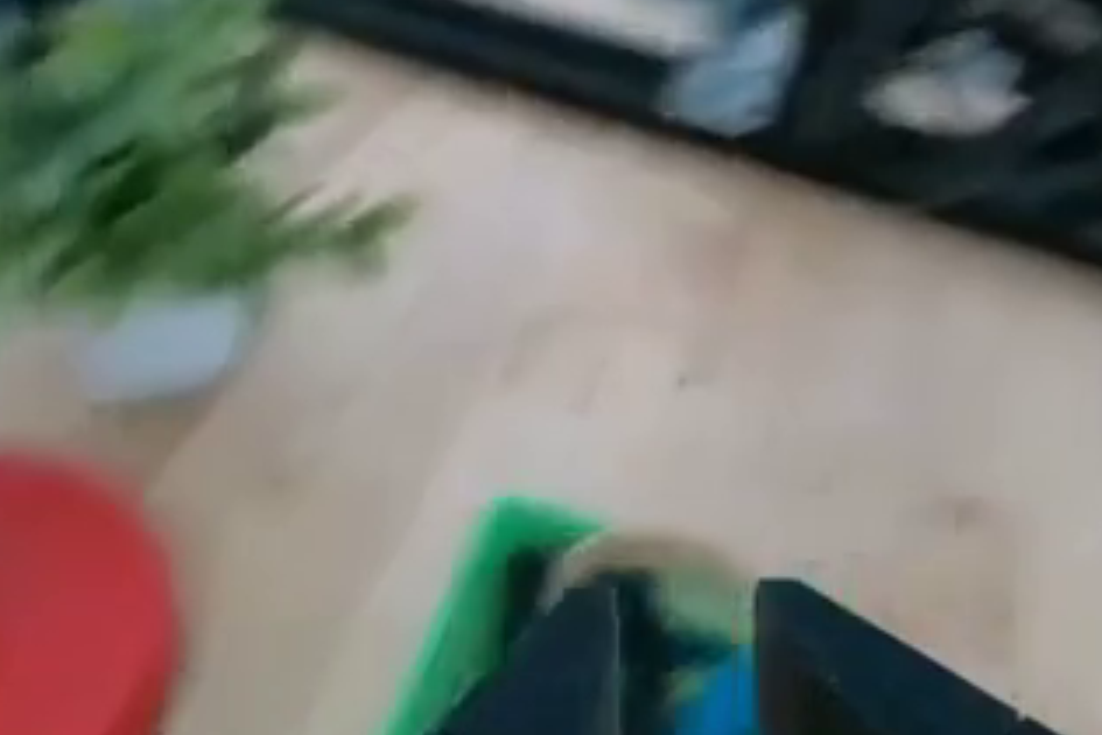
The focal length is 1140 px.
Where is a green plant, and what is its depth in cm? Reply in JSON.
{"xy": [85, 197], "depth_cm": 34.6}
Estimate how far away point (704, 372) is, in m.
0.52
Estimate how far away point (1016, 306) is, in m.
0.59
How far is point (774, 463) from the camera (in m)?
0.48
